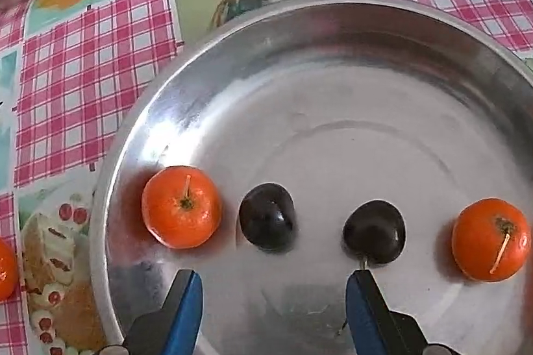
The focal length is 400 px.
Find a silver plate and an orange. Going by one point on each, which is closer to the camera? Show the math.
Silver plate: at (346, 100), depth ≈ 20.5 cm
Orange: at (180, 196), depth ≈ 16.8 cm
Compare the depths: 16.8 < 20.5
Closer: orange
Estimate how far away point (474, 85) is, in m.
0.187
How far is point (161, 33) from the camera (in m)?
0.237
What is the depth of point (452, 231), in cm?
17.8
